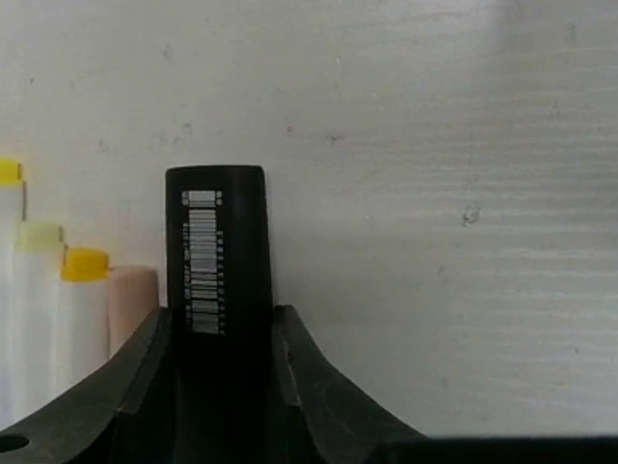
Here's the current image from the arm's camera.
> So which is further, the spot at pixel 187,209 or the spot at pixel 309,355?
spot at pixel 187,209
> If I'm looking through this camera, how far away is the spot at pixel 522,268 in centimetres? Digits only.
14
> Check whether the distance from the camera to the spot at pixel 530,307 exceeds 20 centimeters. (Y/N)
N.
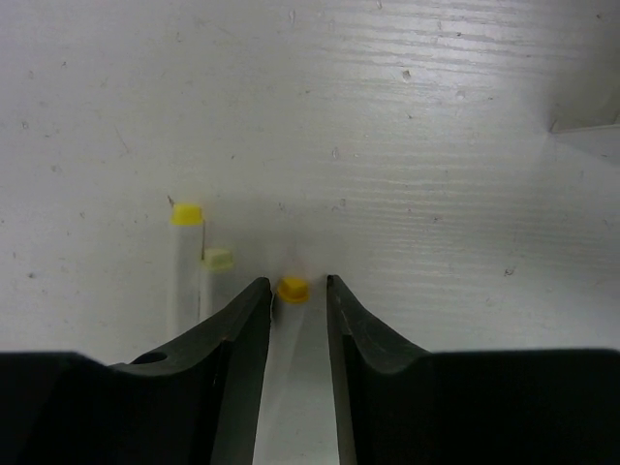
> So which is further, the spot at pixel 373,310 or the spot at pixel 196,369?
spot at pixel 373,310
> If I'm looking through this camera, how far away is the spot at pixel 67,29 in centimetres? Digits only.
14
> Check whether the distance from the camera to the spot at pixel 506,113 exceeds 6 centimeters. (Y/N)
Y.
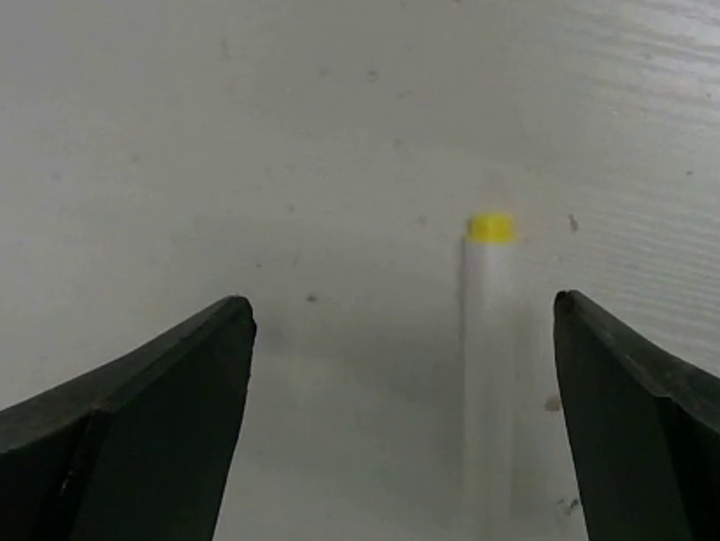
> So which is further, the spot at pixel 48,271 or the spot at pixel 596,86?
spot at pixel 48,271
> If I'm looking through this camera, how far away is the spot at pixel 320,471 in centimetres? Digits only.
20
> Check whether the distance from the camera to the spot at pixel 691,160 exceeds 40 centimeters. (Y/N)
N.
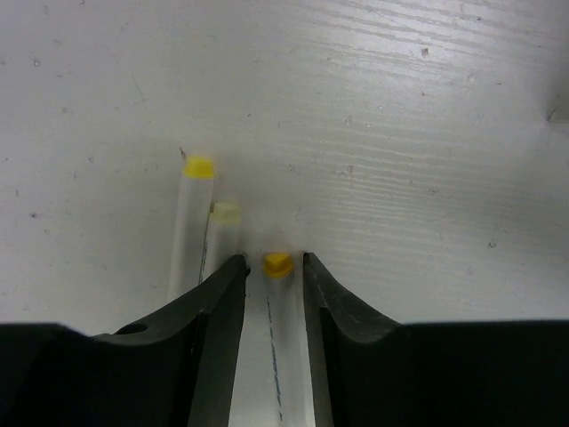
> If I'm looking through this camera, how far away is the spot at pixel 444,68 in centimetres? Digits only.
13
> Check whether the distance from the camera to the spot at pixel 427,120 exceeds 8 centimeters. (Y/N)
Y.
